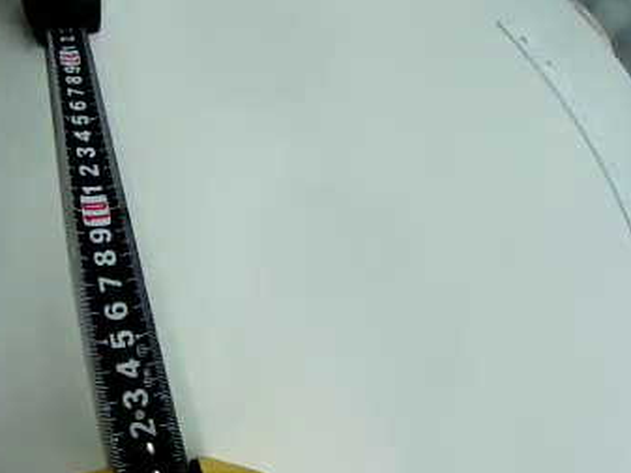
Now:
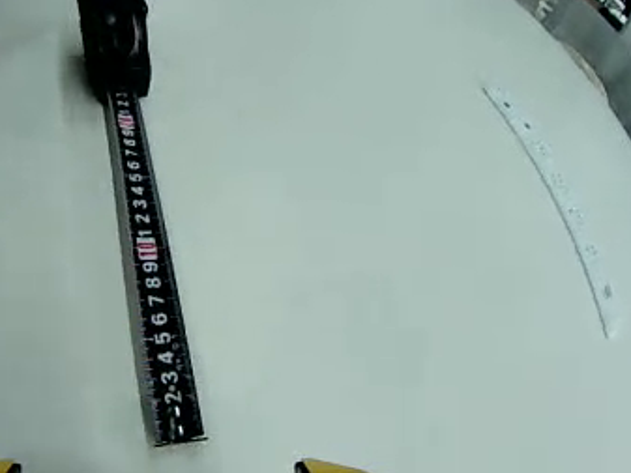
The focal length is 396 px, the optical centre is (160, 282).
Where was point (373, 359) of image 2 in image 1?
[429, 348]
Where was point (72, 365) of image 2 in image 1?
[5, 387]
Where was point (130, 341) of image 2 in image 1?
[81, 348]
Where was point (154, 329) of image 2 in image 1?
[110, 331]
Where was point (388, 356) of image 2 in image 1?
[447, 340]
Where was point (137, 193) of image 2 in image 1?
[82, 139]
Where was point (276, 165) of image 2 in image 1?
[271, 93]
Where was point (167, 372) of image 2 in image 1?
[133, 395]
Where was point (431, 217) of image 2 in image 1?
[473, 155]
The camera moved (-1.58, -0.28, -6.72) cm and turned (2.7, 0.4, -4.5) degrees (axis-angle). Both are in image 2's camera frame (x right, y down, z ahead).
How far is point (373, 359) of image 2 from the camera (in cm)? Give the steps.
Match in image 1: (429, 348)
Lens distortion: too large to triangulate
Depth ≈ 19.6 cm
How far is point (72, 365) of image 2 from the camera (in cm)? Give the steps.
Match in image 1: (5, 387)
Lens distortion: too large to triangulate
Depth ≈ 20.1 cm
